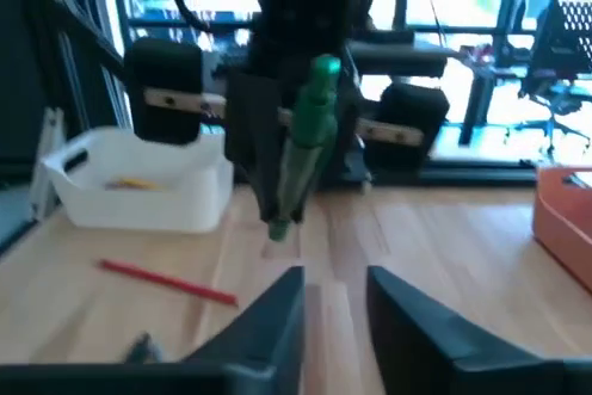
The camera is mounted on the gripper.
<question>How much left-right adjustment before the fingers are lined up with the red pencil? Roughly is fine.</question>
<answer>Left by 208 mm</answer>
